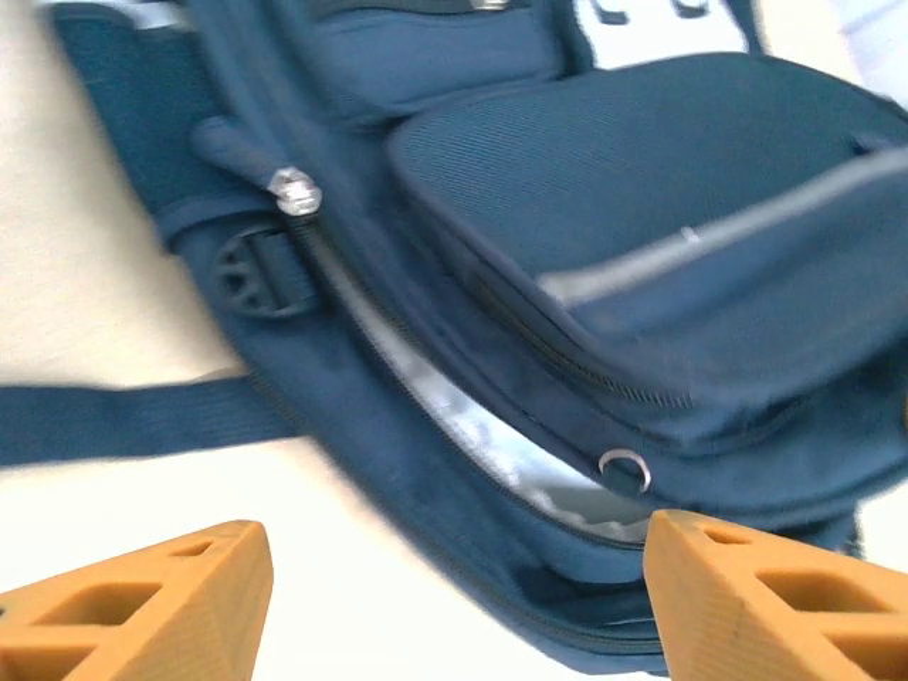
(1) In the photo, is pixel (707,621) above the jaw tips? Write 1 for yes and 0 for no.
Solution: 0.
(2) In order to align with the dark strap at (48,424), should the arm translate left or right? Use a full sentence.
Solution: With the gripper as reference, the dark strap at (48,424) sits to the left.
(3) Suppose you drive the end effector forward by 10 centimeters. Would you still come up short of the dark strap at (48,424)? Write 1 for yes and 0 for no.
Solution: 0
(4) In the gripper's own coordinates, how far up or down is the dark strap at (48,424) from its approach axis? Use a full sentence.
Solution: The gripper's vertical error to the dark strap at (48,424), expressed in its own frame, is 2.6 centimeters down.
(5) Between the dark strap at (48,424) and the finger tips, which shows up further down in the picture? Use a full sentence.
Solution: In the picture, the finger tips appear further down.
